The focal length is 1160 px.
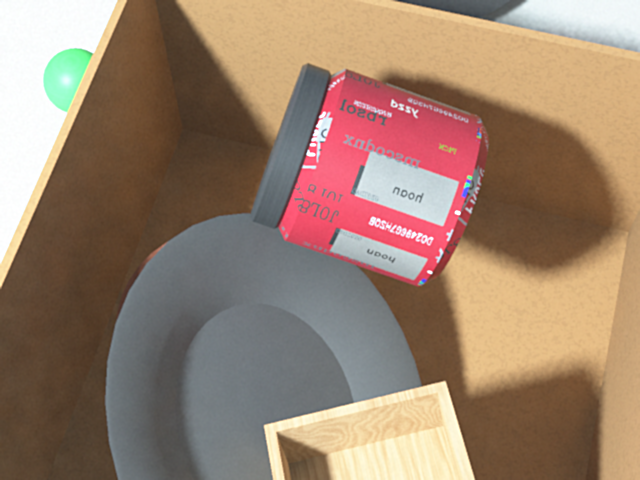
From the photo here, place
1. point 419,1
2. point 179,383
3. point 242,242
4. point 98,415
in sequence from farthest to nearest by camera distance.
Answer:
point 419,1 > point 98,415 > point 242,242 > point 179,383

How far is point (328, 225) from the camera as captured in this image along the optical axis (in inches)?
21.16

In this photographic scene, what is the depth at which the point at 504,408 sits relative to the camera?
0.668m

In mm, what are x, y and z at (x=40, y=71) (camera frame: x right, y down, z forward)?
(-188, -113, 782)

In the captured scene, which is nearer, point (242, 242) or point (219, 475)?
point (219, 475)

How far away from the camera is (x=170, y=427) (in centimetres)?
52.0

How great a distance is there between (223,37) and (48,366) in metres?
0.205

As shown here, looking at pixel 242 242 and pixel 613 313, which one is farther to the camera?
pixel 613 313

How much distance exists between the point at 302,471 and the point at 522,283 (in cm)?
21.8

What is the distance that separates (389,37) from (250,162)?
0.542ft

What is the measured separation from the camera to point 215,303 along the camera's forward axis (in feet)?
1.829

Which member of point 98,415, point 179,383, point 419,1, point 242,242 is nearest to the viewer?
point 179,383

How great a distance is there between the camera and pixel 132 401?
1.649 feet

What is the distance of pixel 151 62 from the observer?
659mm

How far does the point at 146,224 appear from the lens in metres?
0.725

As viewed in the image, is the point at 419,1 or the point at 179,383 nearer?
the point at 179,383

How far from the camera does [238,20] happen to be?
635 mm

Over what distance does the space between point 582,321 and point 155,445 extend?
29.7 centimetres

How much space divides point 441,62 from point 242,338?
18.3 centimetres

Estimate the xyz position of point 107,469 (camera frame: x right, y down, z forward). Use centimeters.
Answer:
(-12.0, 12.9, 65.4)

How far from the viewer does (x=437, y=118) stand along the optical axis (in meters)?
0.542

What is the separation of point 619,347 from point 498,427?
0.082 meters

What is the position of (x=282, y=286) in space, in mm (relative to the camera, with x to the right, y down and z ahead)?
(-19, 24, 588)
